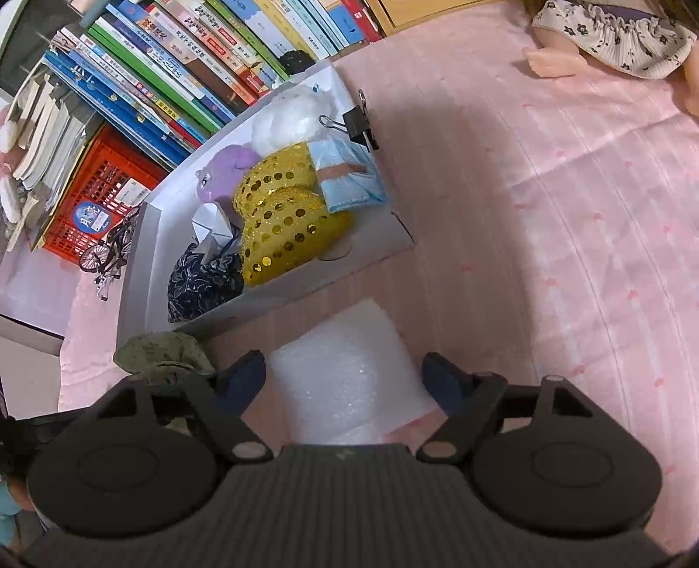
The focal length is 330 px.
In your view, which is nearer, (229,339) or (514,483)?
(514,483)

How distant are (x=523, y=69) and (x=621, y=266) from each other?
17.7cm

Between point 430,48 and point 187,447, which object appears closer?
point 187,447

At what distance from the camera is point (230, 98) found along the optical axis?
0.382 meters

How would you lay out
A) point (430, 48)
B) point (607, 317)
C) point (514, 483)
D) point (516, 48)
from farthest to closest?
point (430, 48), point (516, 48), point (607, 317), point (514, 483)

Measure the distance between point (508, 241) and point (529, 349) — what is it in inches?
2.37

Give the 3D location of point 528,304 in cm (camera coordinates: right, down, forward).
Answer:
(9.3, 1.3, 14.7)

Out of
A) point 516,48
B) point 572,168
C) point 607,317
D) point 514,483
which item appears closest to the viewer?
point 514,483

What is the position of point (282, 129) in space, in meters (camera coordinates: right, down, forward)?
(-0.053, -0.124, 0.247)

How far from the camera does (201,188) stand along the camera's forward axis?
11.41 inches

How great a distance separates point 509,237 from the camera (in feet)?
0.539

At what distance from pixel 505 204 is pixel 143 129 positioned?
0.457m

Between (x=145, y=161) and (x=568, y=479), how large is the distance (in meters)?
0.535

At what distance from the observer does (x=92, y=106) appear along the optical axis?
0.968 feet

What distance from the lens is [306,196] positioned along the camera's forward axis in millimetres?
204

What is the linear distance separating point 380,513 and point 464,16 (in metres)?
0.406

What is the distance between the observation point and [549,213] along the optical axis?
15.6 centimetres

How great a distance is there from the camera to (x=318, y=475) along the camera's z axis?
1.94 inches

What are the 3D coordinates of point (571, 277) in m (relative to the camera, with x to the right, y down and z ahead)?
(0.117, 0.000, 0.139)

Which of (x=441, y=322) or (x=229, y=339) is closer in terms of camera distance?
(x=441, y=322)

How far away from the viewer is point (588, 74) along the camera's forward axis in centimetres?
16.1

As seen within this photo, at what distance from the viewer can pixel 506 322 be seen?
150 mm
